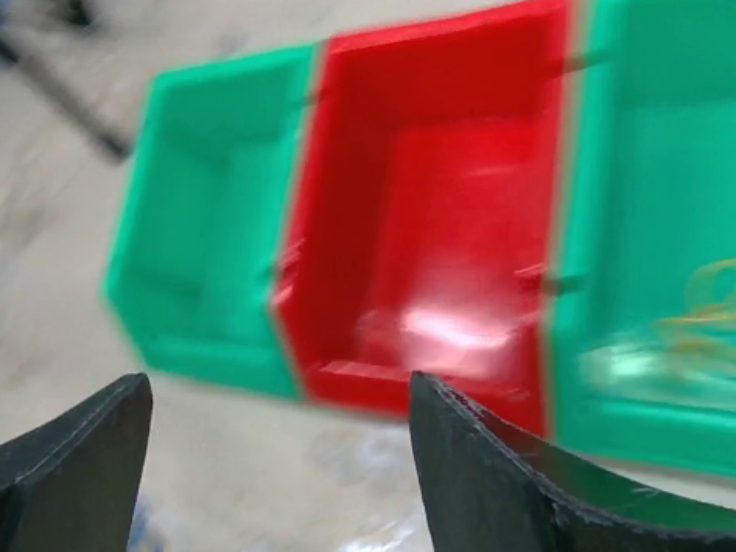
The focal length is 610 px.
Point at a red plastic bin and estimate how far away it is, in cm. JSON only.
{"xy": [413, 263], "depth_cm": 33.5}
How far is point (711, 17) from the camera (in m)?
0.228
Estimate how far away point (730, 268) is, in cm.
25.3
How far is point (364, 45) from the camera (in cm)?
29.0
